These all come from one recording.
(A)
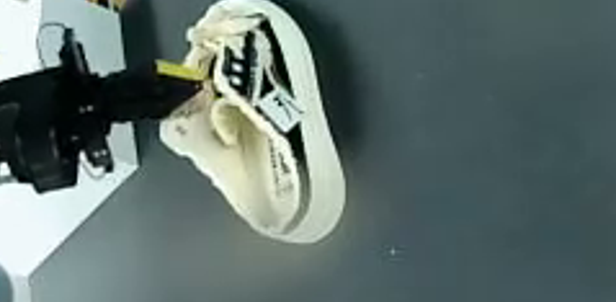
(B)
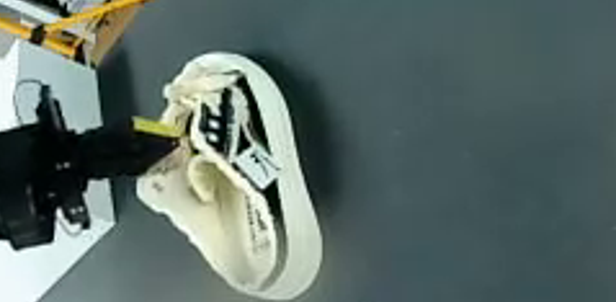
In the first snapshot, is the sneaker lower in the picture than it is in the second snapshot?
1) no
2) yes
1
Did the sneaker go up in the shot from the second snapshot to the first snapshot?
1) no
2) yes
2
